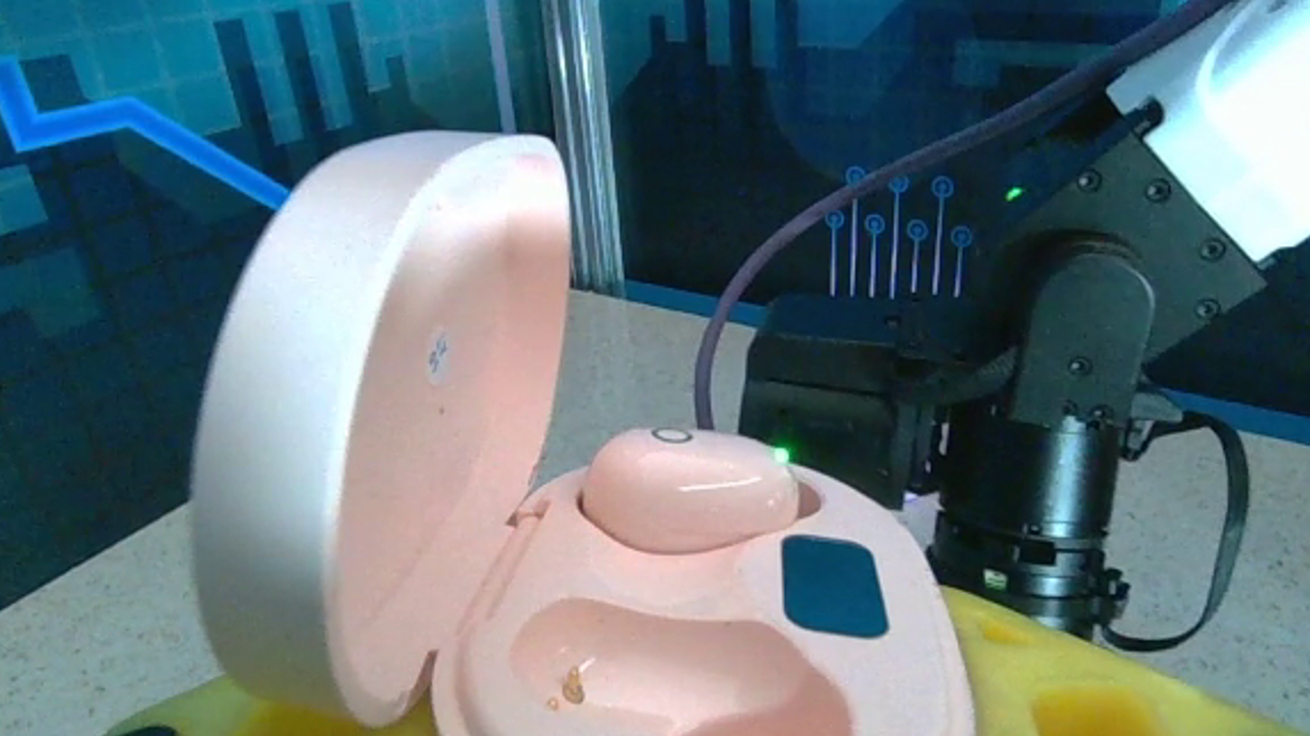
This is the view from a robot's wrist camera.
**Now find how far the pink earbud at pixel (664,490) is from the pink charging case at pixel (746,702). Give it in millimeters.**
The distance is about 23 millimeters.

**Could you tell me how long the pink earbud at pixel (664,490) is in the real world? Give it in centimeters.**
It measures roughly 2.2 centimeters.

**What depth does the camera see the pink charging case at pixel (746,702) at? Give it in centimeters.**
7.0 centimeters from the camera.

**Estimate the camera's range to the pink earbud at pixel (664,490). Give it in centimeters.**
Somewhere near 8.7 centimeters.

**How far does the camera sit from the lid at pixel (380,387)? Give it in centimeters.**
7.0 centimeters from the camera.

